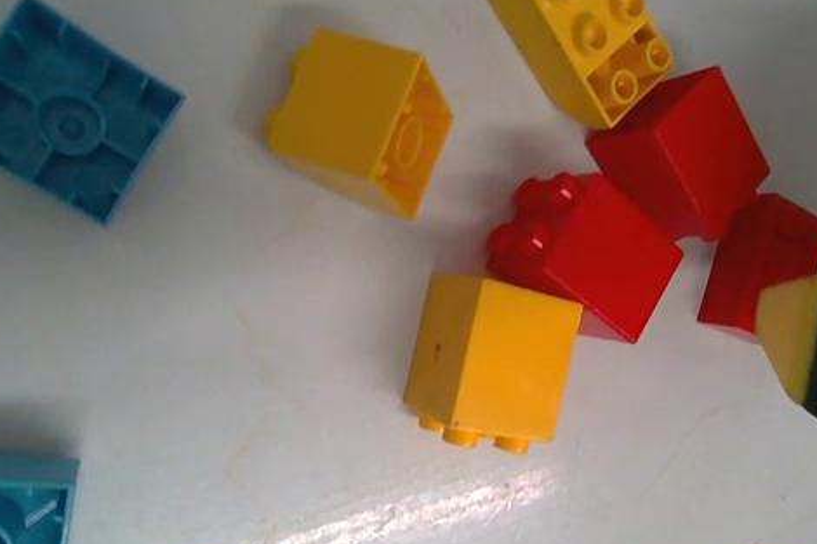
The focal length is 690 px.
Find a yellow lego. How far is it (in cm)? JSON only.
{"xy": [362, 119], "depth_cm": 15.4}
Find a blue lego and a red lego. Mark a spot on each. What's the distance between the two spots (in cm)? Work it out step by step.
Blue lego: pixel (53, 108), depth ~ 13.4 cm
Red lego: pixel (687, 160), depth ~ 19.4 cm
Offset in the image plane ~ 14.4 cm
Depth offset = 19.4 - 13.4 = 6.0 cm
Total distance = sqrt(offset in the image plane**2 + depth offset**2) = sqrt(14.4**2 + 6.0**2) = 15.6 cm
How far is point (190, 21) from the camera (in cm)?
15.9
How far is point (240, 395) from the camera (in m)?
0.17
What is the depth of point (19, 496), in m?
0.14
